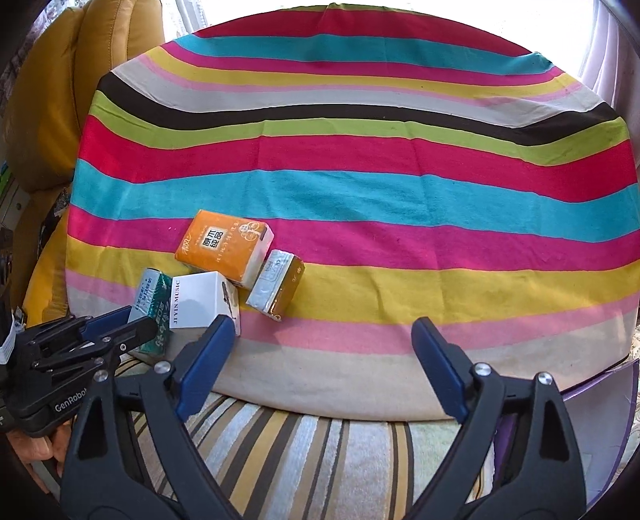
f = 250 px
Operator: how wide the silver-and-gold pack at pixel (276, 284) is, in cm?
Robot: 2.8 centimeters
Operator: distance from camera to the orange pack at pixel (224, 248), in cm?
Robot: 17.8 centimeters
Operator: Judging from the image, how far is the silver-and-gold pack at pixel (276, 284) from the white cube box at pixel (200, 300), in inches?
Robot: 2.1 inches
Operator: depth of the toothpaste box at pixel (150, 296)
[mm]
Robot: 156 millimeters
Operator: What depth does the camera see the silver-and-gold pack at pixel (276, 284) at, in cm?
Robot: 16.2 centimeters
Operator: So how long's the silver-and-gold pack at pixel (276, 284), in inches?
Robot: 1.8 inches
